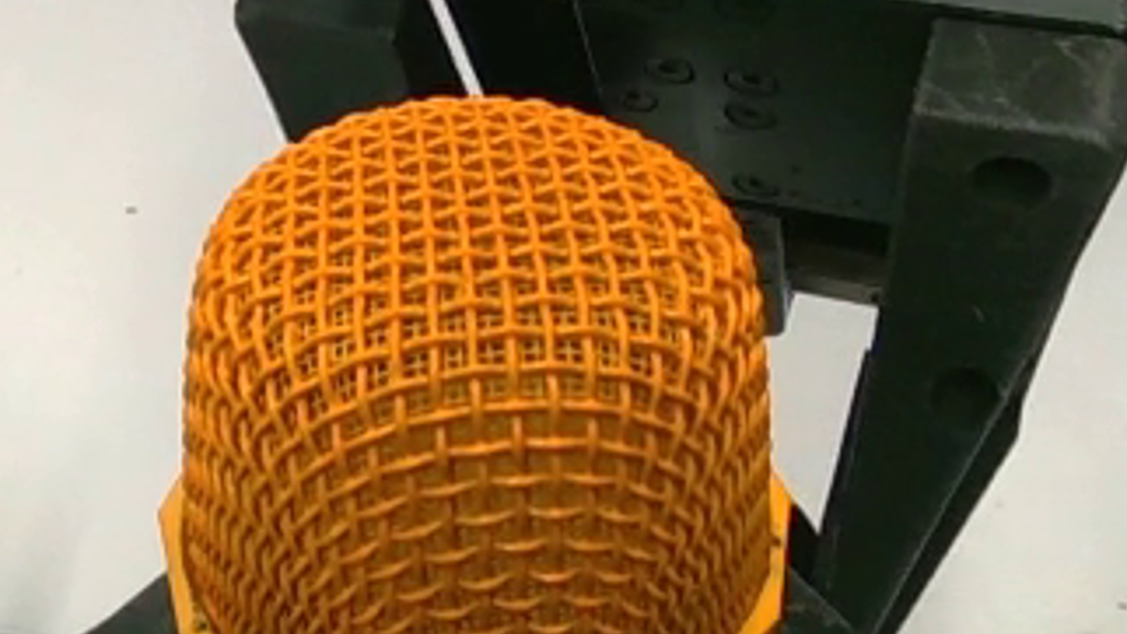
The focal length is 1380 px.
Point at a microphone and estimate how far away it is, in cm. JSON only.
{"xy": [481, 506], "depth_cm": 8.9}
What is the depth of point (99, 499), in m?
0.545
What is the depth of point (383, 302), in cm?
8.8
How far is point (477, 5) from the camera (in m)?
0.177
